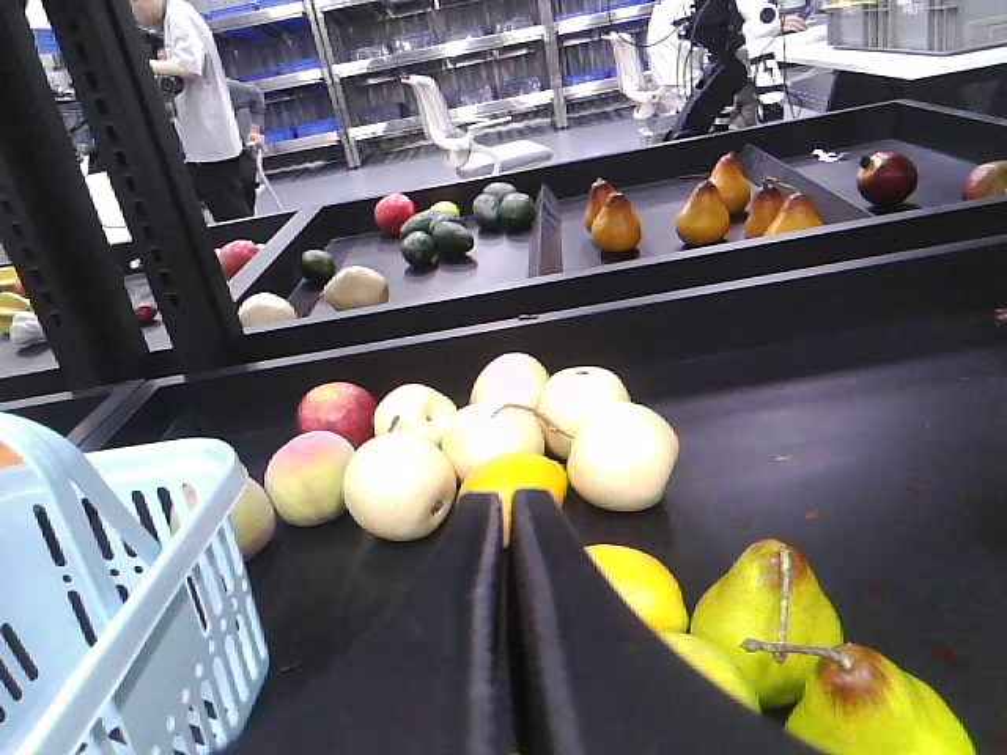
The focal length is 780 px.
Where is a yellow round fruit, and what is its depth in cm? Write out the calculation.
Position in the image: (641, 581)
Edge pixels: (608, 544), (685, 627)
Apparent size = sqrt((685 - 608)^2 + (627 - 544)^2) = 113 px
Actual size: about 6.3 cm
Depth = focal length * actual size / apparent size = 780 * 6.3 / 113 = 43.5 cm
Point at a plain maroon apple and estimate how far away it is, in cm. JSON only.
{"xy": [886, 176], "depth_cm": 109.3}
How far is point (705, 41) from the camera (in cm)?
227.4
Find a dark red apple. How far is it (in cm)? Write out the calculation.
Position in the image: (394, 208)
Edge pixels: (379, 226), (408, 197)
Apparent size = sqrt((408 - 379)^2 + (226 - 197)^2) = 41 px
Actual size: about 8.0 cm
Depth = focal length * actual size / apparent size = 780 * 8.0 / 41 = 152.2 cm
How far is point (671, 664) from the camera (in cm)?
7.4
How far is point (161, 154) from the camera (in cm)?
80.3
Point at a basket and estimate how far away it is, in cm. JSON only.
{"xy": [134, 644], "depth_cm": 33.2}
